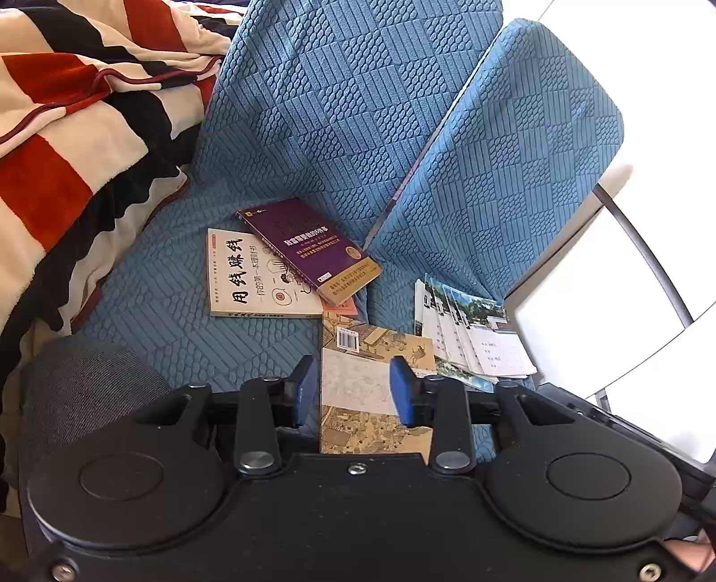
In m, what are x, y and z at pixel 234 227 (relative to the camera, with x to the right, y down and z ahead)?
(-0.182, -0.085, 0.485)

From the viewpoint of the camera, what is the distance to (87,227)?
26.4 cm

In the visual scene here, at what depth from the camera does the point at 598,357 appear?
0.54 meters

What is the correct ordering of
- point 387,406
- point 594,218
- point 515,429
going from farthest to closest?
point 594,218 → point 387,406 → point 515,429

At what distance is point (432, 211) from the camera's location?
0.55 meters

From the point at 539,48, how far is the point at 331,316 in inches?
20.49

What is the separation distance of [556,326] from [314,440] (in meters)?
0.60

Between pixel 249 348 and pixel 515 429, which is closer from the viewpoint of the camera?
pixel 515 429

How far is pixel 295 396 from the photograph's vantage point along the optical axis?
0.307 feet

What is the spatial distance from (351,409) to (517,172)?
1.532ft

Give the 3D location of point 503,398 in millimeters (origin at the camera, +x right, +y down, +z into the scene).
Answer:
(43, 33, 86)

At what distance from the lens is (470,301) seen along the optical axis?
0.65 m

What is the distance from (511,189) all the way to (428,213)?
0.16m

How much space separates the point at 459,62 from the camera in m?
0.40

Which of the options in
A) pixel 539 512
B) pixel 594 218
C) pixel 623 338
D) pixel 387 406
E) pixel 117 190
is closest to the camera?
pixel 539 512

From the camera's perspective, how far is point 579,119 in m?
0.44

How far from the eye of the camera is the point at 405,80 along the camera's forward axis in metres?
0.43

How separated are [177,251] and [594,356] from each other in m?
0.76

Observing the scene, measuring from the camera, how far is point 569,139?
0.47m

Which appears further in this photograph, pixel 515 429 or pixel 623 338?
pixel 623 338

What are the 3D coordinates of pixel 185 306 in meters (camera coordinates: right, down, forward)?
(-0.203, 0.028, 0.371)

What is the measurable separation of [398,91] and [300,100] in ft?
0.48

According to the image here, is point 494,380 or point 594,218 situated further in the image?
point 594,218
